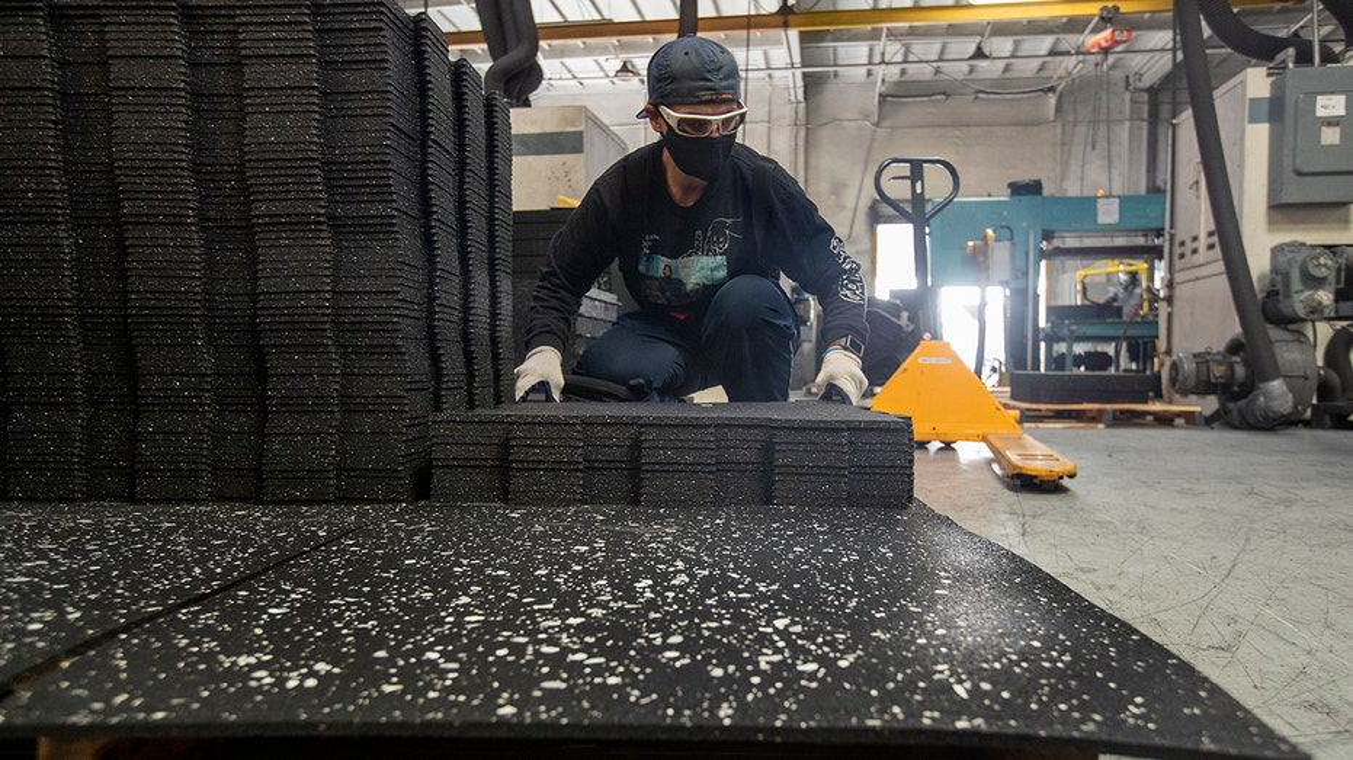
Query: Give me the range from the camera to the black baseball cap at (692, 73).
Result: The depth is 174.7 cm.
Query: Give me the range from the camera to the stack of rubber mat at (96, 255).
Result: The depth is 137.3 cm.
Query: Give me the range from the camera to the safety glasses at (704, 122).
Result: The depth is 176.5 cm.
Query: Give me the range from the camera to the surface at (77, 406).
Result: The depth is 138.9 cm.
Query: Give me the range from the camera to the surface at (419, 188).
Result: The depth is 144.8 cm.
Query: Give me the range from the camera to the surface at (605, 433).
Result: The depth is 137.3 cm.
